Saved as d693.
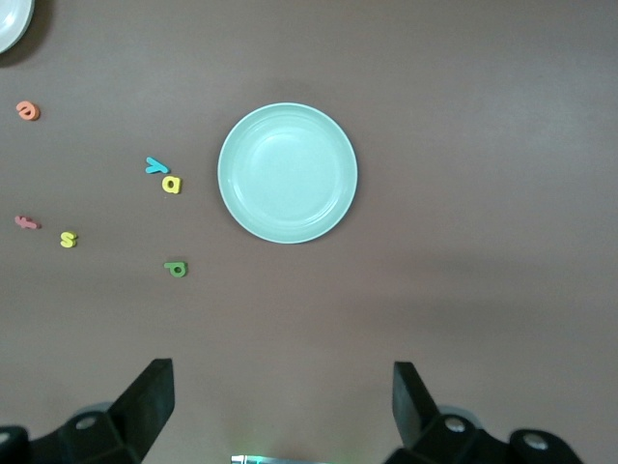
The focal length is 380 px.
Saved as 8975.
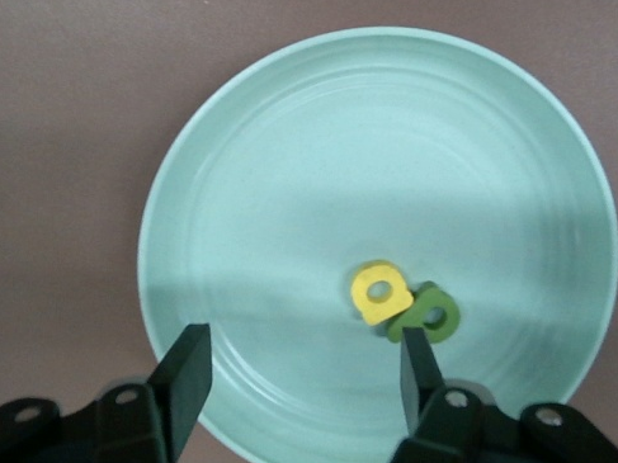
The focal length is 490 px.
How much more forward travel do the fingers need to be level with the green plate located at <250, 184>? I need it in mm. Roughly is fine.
around 56 mm
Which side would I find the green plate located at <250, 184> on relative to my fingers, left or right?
left
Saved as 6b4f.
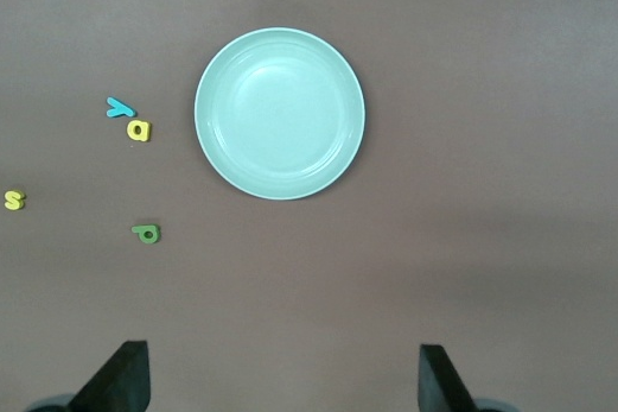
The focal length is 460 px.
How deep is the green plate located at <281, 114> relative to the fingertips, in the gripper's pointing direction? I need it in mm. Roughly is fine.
around 406 mm
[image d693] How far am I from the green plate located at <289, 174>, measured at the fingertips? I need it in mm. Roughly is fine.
around 417 mm
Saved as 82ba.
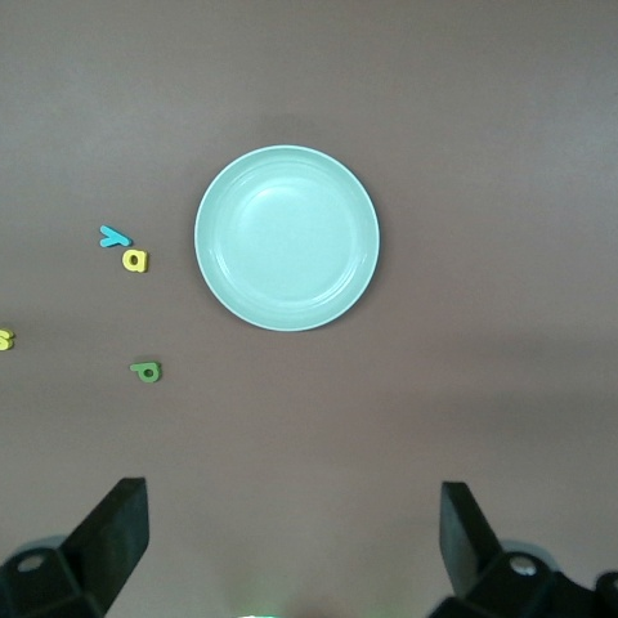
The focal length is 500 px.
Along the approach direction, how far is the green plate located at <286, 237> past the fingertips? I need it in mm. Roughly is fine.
around 407 mm
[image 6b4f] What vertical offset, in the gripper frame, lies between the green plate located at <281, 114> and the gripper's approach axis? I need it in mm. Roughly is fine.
101 mm up
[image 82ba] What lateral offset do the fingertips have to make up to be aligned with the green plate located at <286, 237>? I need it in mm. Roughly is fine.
36 mm left
